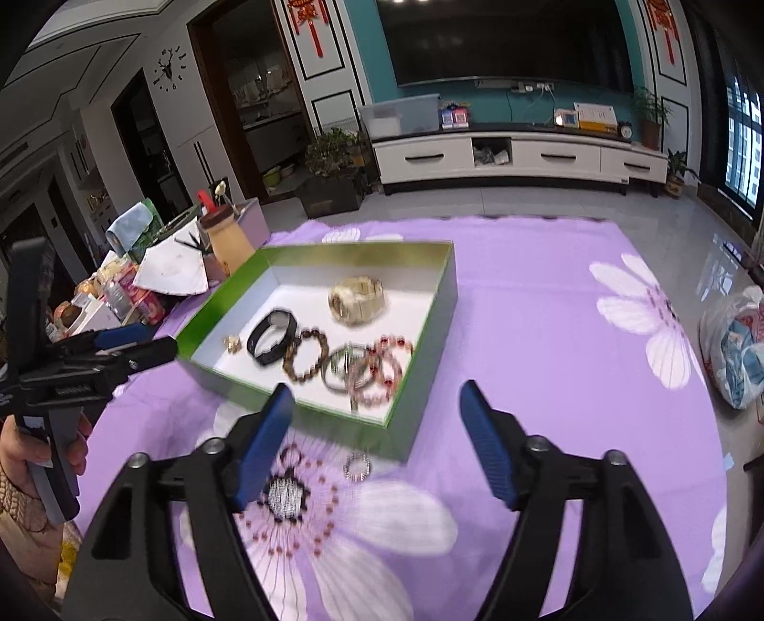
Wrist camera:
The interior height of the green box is 73 millimeters.
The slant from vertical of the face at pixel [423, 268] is 3°.
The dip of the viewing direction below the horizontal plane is 41°.
